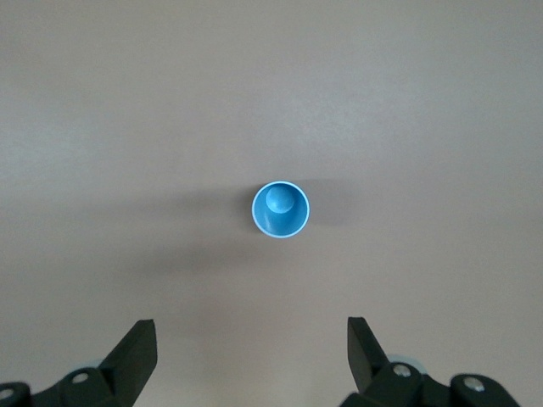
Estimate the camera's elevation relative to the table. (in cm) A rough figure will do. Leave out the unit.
55
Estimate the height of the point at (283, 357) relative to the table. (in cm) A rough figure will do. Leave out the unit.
0
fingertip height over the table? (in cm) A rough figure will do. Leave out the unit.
40
